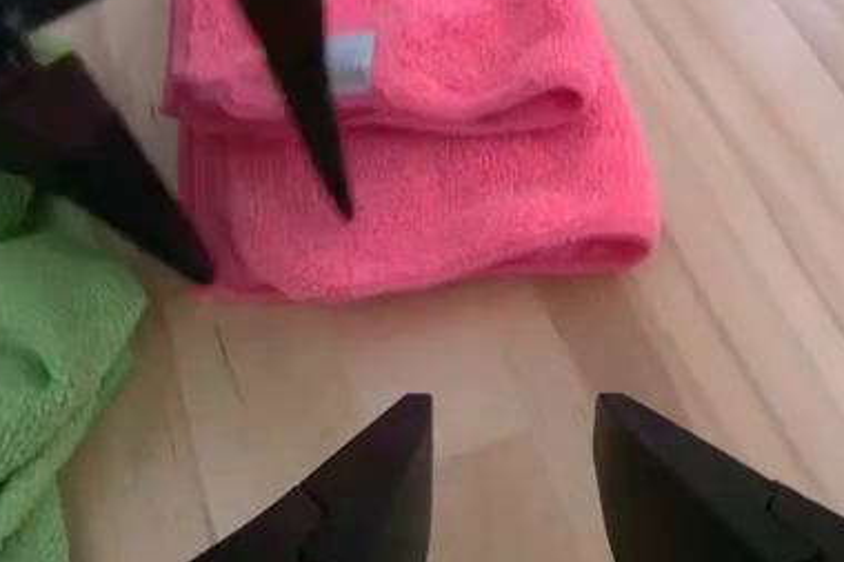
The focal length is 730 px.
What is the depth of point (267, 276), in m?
0.210
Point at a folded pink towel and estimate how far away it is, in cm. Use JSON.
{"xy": [416, 105], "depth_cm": 23.2}
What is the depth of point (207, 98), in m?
0.225
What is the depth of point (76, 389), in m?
0.174
